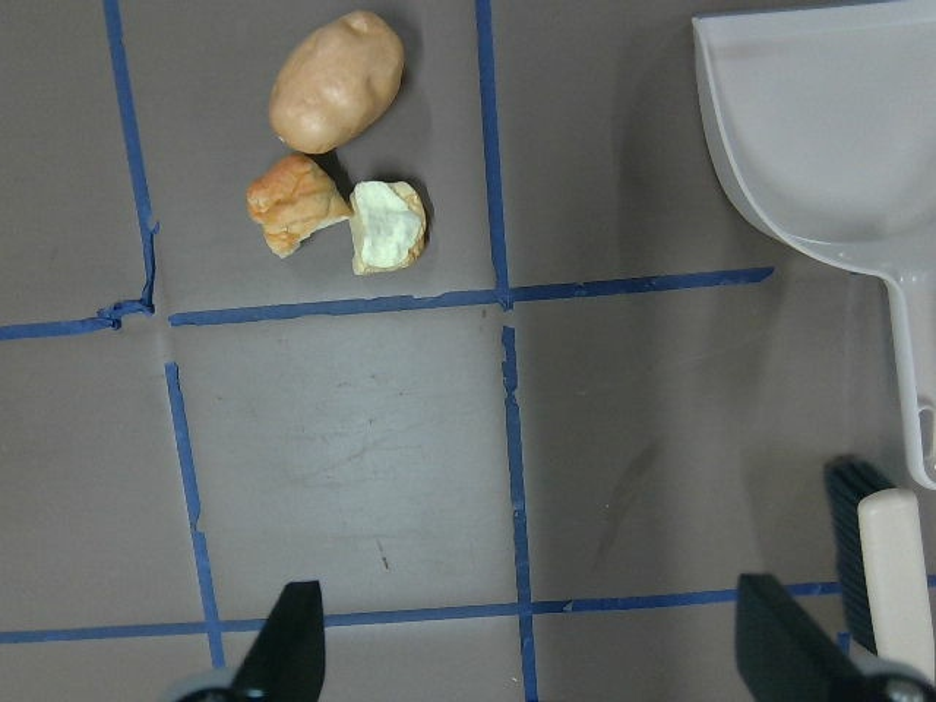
- Would a leftward sideways sweep of the gripper, in the camera's view, be the direction that could clip the orange-brown crusty chunk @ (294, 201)?
- Yes
- Shifting the gripper to the camera's left: is that moving closer to the orange-brown crusty chunk?
- Yes
